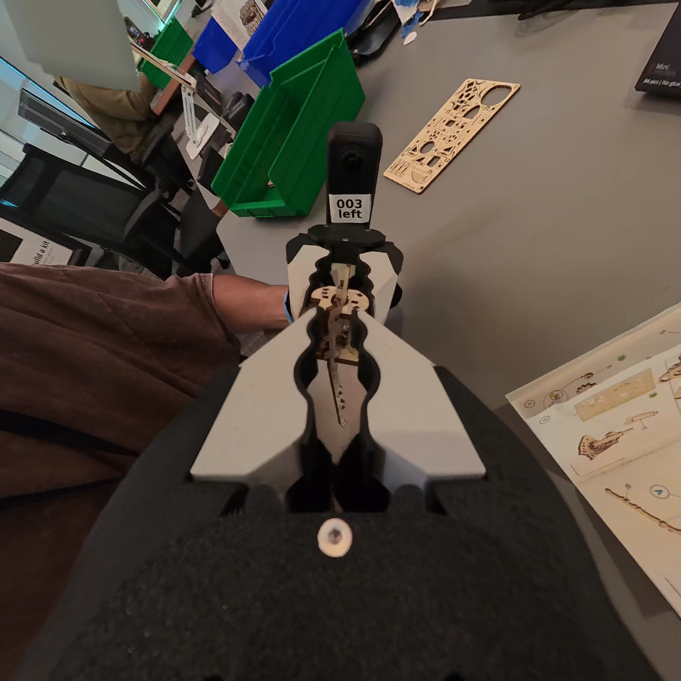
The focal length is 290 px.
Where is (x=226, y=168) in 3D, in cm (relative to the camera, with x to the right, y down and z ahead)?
(-23.1, -34.7, 57.7)

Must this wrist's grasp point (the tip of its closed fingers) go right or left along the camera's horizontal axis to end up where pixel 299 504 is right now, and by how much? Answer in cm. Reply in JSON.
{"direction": "left", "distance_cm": 4.5}

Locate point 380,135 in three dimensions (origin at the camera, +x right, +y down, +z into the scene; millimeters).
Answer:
(32, -162, 226)

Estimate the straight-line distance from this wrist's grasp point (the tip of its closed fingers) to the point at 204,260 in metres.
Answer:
1.276

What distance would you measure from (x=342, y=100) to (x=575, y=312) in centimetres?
51.3

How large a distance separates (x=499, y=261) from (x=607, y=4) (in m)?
0.327

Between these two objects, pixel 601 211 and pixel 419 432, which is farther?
pixel 601 211

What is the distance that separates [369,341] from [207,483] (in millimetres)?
68

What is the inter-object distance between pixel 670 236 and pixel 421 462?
0.305 metres

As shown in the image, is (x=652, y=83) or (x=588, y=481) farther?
(x=652, y=83)

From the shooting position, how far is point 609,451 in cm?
19.0

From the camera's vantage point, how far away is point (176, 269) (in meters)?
1.273

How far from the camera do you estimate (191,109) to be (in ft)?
3.193

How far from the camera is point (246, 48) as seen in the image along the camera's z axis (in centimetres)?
71.9

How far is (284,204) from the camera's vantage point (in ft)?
1.583

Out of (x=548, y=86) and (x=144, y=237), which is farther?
(x=144, y=237)

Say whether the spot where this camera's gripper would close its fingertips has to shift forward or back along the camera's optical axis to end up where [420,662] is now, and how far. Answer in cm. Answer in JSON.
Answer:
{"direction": "back", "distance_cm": 11.5}

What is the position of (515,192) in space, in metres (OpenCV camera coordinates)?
(0.189, -0.160, 0.309)

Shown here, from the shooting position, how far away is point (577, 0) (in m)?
0.345

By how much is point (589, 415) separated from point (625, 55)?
1.247 feet

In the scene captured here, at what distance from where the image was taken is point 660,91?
9.76 inches

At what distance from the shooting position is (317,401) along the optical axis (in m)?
0.365

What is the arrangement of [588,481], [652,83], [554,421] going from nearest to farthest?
[554,421]
[588,481]
[652,83]

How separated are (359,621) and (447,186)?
42.1 cm

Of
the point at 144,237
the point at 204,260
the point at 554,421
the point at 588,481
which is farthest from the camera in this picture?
the point at 204,260

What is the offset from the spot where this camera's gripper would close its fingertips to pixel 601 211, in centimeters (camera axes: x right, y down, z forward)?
(23.5, -10.1, 10.4)

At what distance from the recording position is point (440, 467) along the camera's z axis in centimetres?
6.5
